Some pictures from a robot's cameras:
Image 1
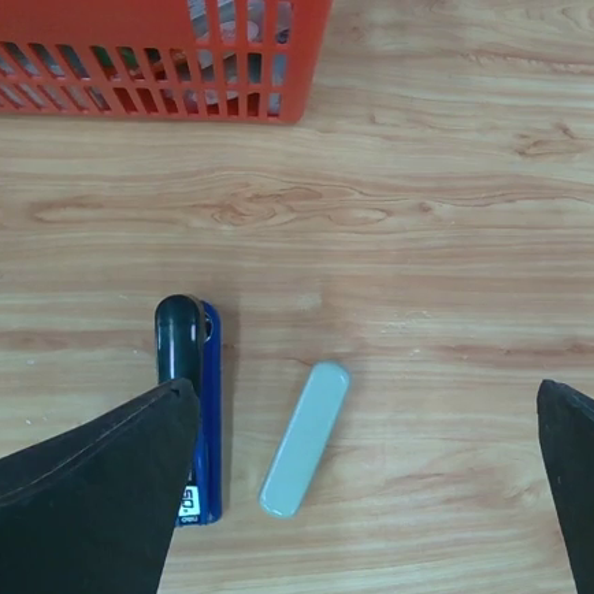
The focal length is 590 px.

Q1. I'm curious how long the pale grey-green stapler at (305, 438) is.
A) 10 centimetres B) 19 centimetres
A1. A) 10 centimetres

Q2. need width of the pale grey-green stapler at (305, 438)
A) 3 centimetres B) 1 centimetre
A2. A) 3 centimetres

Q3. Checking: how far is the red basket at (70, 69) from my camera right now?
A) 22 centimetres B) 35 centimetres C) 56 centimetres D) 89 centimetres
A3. B) 35 centimetres

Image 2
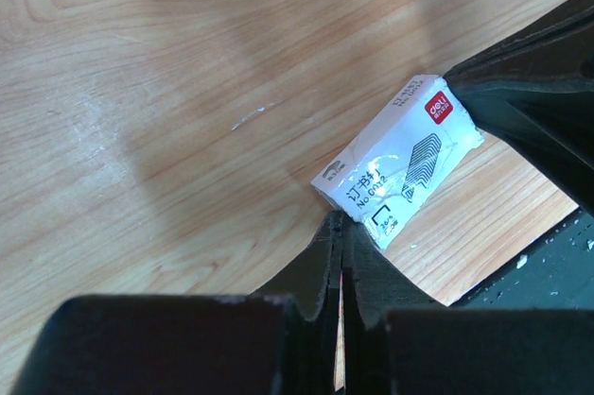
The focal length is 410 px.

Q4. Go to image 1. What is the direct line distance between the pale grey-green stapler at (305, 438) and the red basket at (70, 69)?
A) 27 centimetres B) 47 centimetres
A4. A) 27 centimetres

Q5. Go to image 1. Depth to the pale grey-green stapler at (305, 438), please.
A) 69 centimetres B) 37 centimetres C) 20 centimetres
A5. B) 37 centimetres

